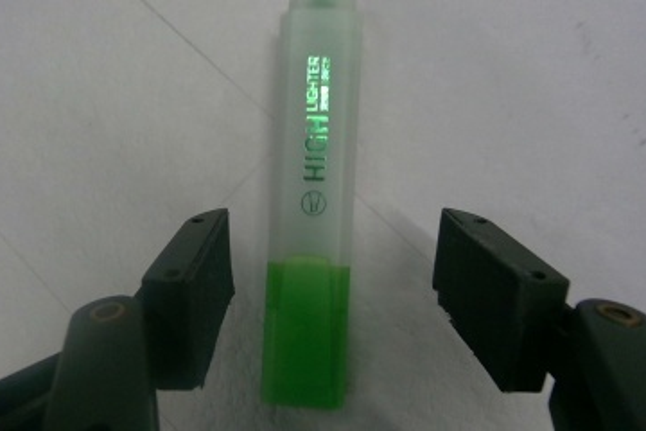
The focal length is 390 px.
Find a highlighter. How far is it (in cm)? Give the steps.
Position in the image: (314, 223)
Edges: (273, 201), (351, 205)
Apparent size = √((351 - 273)² + (205 - 201)²) = 78 px
Physical size ≈ 2.3 cm
Depth = focal length · physical size / apparent size = 390 · 2.3 / 78 = 11.5 cm
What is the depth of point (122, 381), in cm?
5.2
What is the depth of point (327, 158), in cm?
11.0
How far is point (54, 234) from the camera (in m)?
0.130
